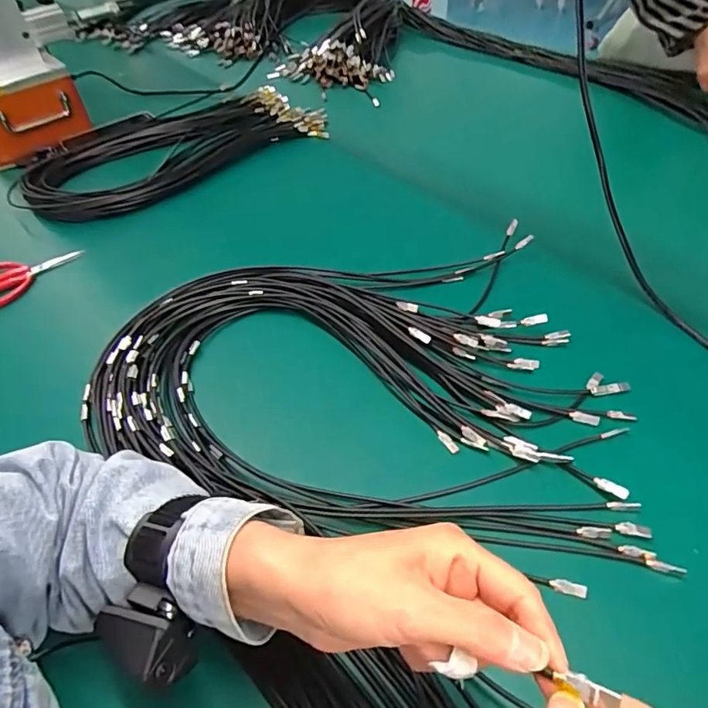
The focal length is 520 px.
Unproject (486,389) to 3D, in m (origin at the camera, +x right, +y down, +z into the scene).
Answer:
(0.124, 0.033, 0.487)

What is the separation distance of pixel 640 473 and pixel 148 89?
3.681 feet

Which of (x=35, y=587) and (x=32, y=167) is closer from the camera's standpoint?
(x=35, y=587)

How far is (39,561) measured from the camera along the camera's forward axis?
0.988 feet

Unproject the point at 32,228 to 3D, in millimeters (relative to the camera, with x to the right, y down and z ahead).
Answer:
(-468, -183, 754)

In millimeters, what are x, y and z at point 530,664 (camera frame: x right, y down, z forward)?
(69, 122, 204)

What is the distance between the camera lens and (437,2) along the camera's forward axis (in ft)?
7.763

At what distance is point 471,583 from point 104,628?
22.1cm

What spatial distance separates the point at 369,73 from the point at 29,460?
965 millimetres

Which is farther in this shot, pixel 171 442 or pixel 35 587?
pixel 171 442

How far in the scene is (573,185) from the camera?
3.310 feet

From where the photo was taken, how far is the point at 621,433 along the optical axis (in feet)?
1.466

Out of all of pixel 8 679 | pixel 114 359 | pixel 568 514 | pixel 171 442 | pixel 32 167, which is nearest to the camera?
pixel 8 679

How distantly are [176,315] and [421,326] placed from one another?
266 mm

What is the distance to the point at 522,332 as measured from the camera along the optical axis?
0.527 meters

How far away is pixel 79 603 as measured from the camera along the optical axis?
324mm

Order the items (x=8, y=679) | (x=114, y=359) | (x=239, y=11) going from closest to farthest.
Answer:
1. (x=8, y=679)
2. (x=114, y=359)
3. (x=239, y=11)

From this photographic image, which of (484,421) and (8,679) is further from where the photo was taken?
(484,421)

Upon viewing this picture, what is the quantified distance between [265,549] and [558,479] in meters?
0.270

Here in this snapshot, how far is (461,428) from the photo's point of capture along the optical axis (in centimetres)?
45.8

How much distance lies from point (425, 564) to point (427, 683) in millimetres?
153

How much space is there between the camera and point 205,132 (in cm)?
90.8

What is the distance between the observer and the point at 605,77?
928 millimetres
